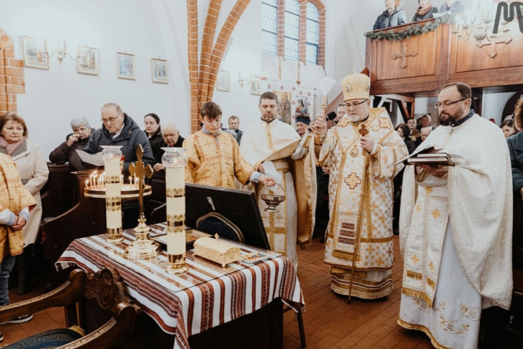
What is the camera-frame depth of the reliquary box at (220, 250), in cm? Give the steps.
Edges: (195, 240), (239, 260)
True size parallel to the image plane ≈ 24.8 cm
Apparent size = √((239 − 195)² + (260 − 240)²) = 48 px
Focal length ≈ 380 px
Distance = focal length × true size / apparent size = 380 × 24.8 / 48 = 196.3 cm
